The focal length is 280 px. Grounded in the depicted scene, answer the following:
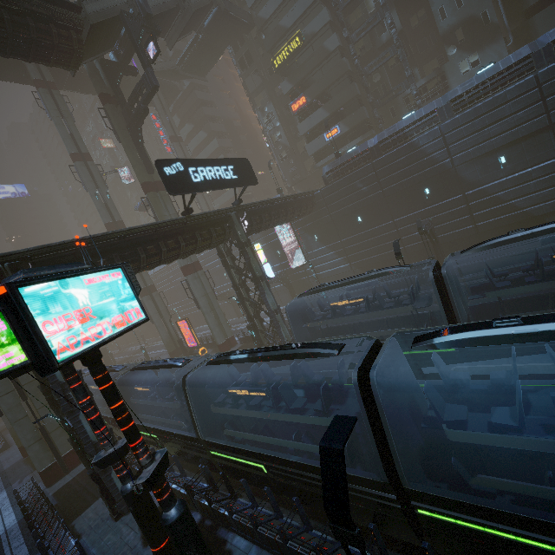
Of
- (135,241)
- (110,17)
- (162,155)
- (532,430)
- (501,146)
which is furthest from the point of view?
(162,155)

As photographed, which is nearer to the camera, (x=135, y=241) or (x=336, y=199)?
(x=135, y=241)

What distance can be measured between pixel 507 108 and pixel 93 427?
3013cm

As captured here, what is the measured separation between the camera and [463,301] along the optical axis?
1209 centimetres

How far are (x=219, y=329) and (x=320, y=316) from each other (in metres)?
16.7

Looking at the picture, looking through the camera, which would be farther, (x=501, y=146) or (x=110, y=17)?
(x=110, y=17)

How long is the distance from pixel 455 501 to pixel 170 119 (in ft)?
178

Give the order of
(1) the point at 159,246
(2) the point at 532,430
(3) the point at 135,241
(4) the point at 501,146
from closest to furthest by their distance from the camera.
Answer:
1. (2) the point at 532,430
2. (3) the point at 135,241
3. (1) the point at 159,246
4. (4) the point at 501,146

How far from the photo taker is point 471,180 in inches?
909

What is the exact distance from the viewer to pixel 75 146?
111ft

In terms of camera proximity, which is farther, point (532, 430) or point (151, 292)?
point (151, 292)

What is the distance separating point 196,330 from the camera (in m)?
50.7

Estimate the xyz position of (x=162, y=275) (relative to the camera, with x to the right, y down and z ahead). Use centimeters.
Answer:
(-2307, -44, 5572)

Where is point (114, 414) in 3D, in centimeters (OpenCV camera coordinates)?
(-335, 282, 569)

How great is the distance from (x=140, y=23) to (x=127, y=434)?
106 ft

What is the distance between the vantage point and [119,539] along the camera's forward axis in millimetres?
11180

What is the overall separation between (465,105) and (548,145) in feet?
21.4

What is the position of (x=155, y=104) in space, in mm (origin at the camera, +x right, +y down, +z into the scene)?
(-19387, -27529, 44156)

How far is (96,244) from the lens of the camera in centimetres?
1364

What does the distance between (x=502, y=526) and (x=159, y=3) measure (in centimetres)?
4204

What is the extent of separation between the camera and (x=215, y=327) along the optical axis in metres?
29.3

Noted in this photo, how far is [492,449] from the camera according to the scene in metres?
6.68

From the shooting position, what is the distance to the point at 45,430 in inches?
712
